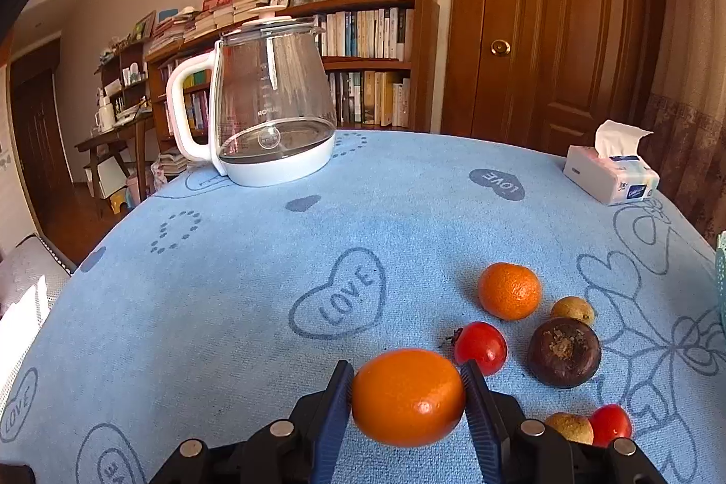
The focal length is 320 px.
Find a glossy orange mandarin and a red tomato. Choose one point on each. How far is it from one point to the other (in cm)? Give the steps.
Glossy orange mandarin: at (408, 394), depth: about 9.6 cm
Red tomato: at (477, 341), depth: about 15.6 cm
Offset in the image plane: about 3.5 cm
Depth offset = 15.6 - 9.6 = 6.0 cm
Total distance = sqrt(offset in the image plane^2 + depth offset^2) = sqrt(3.5^2 + 6.0^2) = 6.9 cm
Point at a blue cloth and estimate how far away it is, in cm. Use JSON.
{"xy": [211, 310], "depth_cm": 18.1}
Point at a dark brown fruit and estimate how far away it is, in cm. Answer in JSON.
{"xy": [565, 350], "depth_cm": 15.4}
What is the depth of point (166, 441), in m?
0.116
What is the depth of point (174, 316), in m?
0.173
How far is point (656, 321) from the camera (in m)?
0.194
